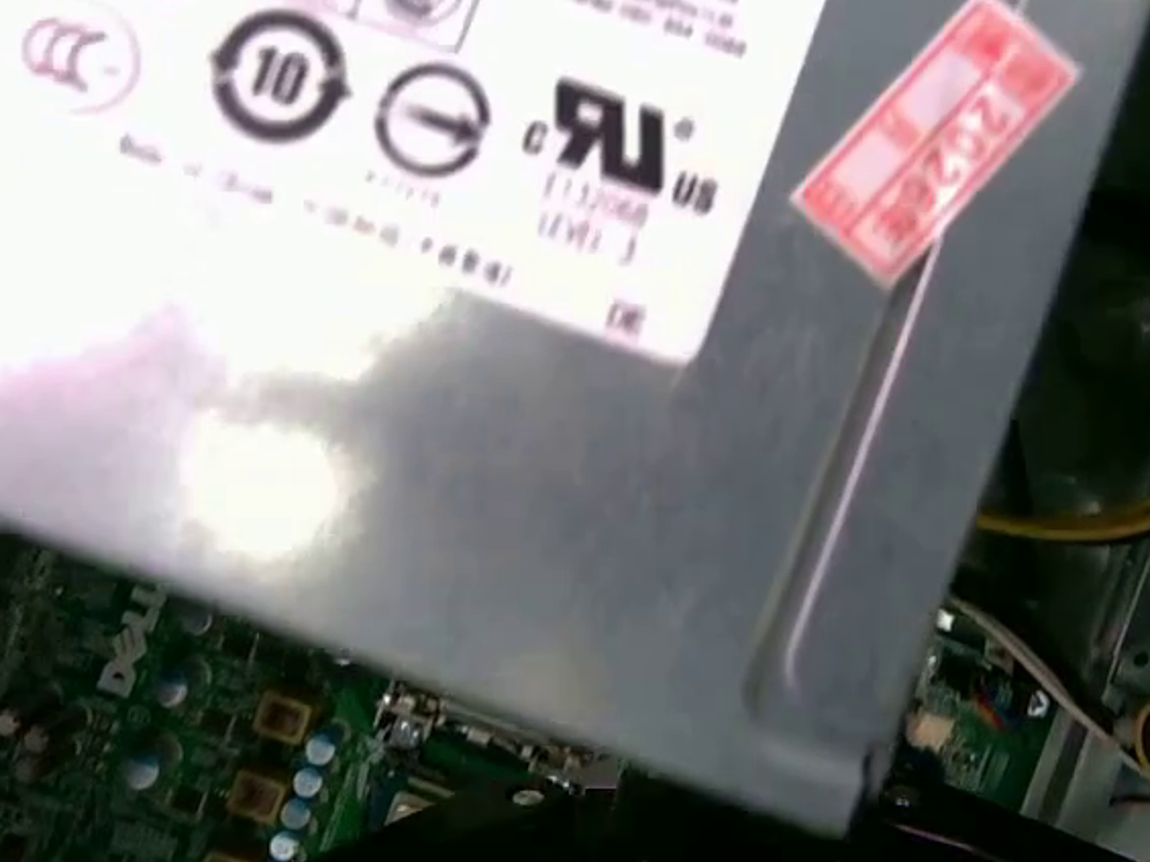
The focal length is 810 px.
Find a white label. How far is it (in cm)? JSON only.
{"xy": [531, 92], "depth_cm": 4.1}
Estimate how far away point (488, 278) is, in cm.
4.1
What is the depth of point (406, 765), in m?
0.18
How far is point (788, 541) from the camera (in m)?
0.04
